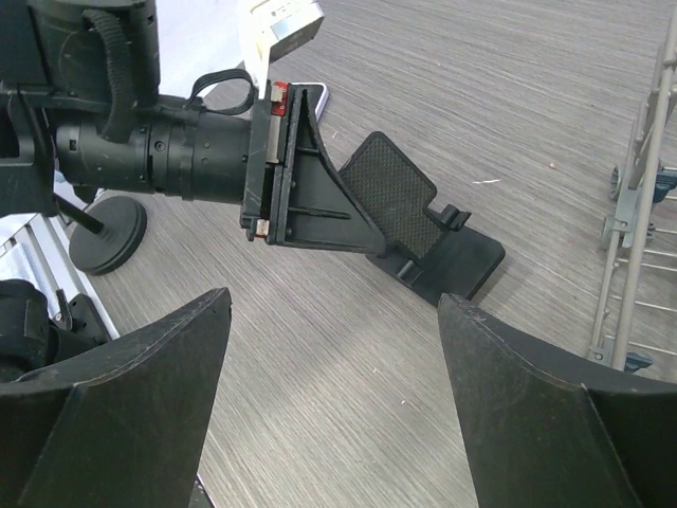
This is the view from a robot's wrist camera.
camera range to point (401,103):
0.47 metres.
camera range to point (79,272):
0.53 metres.
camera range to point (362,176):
0.28 metres.
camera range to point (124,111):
0.21 metres.
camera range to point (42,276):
0.55 metres.
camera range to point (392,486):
0.30 metres.
